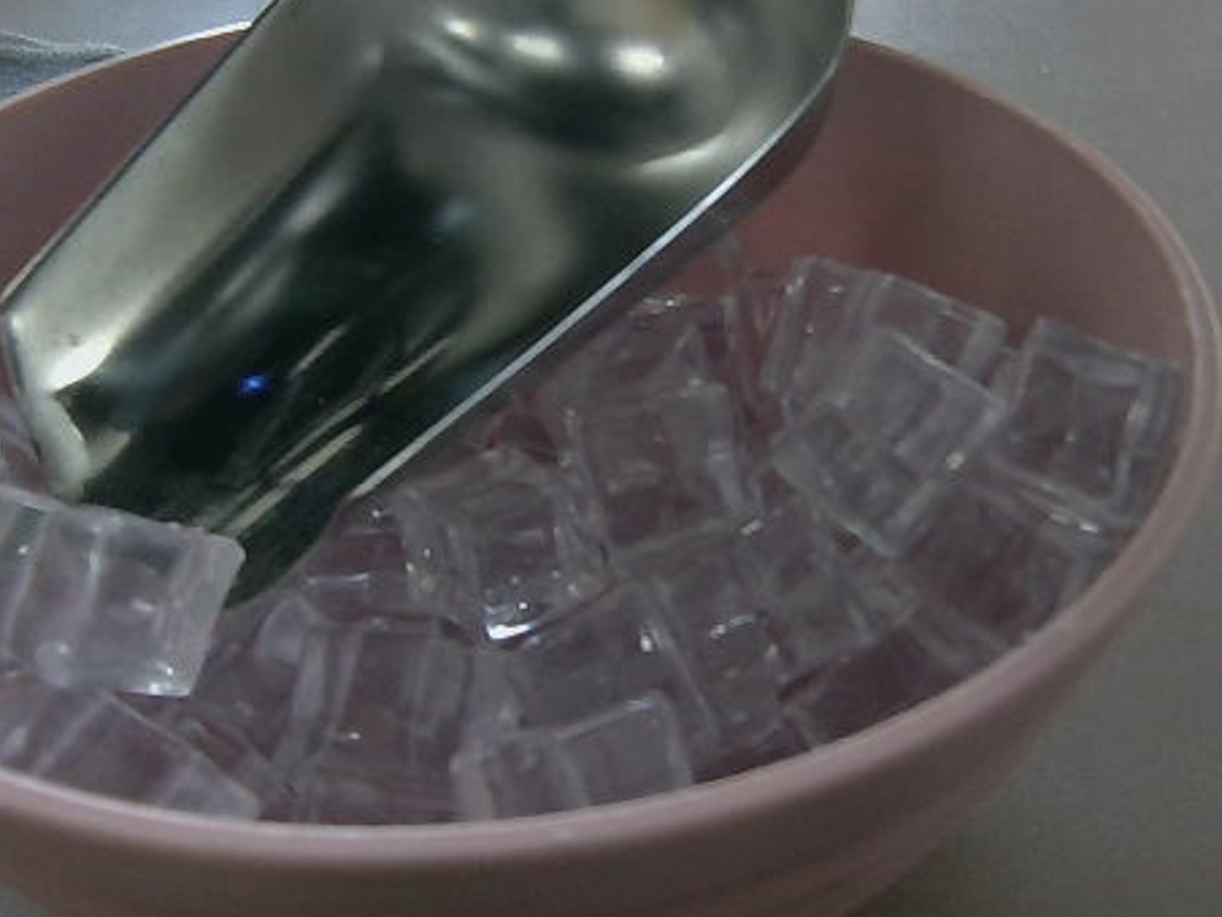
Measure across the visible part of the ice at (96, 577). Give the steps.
Real size ≈ 2.2 cm
Edge pixels: (72, 686), (111, 512)
Size in pixels = √((111 − 72)² + (686 − 512)²) = 178 px
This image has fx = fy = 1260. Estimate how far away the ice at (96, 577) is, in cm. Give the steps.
Distance = focal length × real size / size in pixels = 1260 × 2.2 / 178 = 15.6 cm
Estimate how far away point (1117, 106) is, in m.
0.445
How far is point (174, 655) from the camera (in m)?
0.157
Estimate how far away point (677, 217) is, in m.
0.197
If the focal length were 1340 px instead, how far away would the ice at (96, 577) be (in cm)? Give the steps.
Distance = focal length × real size / size in pixels = 1340 × 2.2 / 178 = 16.6 cm
